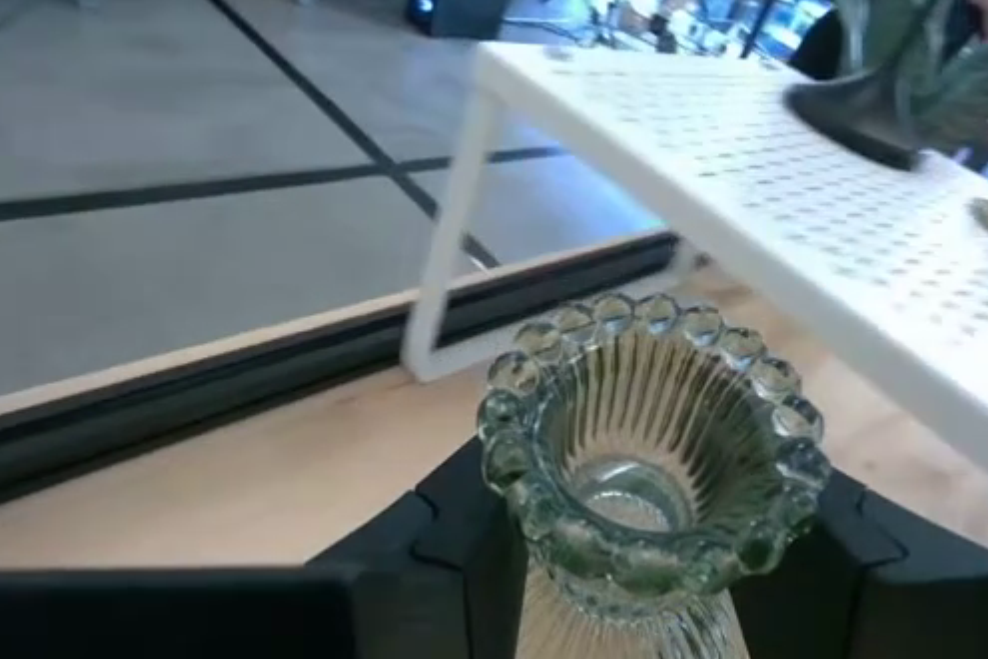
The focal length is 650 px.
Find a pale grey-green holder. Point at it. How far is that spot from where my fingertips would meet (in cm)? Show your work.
Where the fingertips would meet: at (622, 443), depth ≈ 11.0 cm
Pale grey-green holder: at (643, 454), depth ≈ 9.8 cm
Ahead = object depth - fingertip depth = 9.8 - 11.0 = -1.2 cm
Right of the fingertips ≈ 0.2 cm
Down from the fingertips ≈ 0.0 cm
Straight-line distance = √(ahead² + right² + down²) = √((-1.2)² + 0.2² + 0.0²) = 1.2 cm
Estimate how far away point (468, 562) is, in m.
0.061
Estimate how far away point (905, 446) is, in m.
0.413
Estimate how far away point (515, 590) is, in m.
0.083
